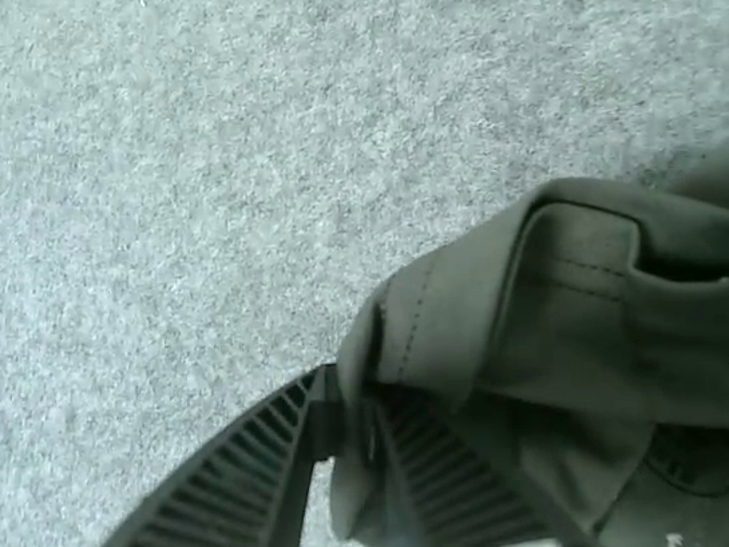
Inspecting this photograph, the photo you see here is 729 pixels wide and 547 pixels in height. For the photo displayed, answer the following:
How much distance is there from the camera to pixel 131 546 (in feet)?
0.27

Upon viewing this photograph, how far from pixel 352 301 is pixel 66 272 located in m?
0.18

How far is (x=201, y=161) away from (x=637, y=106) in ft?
0.64

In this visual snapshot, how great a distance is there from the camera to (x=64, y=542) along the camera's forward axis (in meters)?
0.29

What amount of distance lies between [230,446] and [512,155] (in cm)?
14.8

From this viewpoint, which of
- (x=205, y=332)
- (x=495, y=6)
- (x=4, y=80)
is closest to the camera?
(x=495, y=6)

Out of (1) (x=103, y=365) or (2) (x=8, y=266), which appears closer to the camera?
(1) (x=103, y=365)

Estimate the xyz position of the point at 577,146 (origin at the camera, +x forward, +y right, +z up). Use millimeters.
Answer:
(200, 71, 42)

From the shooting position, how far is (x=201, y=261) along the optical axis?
0.917 feet

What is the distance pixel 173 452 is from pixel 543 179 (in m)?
0.19

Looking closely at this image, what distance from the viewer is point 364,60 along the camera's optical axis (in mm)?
253

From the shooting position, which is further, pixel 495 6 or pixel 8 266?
pixel 8 266

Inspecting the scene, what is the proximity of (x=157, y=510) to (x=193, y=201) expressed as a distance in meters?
0.22

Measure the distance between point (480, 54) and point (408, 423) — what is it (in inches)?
6.33

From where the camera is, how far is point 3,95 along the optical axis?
40.2cm

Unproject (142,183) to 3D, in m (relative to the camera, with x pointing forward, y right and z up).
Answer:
(0.312, -0.113, 0.046)

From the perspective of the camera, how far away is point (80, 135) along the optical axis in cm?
34.9

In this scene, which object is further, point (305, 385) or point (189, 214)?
point (189, 214)

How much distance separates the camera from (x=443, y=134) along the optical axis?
22.7 centimetres

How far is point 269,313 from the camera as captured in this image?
0.25 metres

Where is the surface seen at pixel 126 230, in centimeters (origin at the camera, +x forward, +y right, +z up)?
(31.1, -12.1, 2.2)

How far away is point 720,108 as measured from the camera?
0.18m

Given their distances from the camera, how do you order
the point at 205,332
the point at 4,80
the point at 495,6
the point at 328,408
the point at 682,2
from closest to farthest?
the point at 328,408 < the point at 682,2 < the point at 495,6 < the point at 205,332 < the point at 4,80
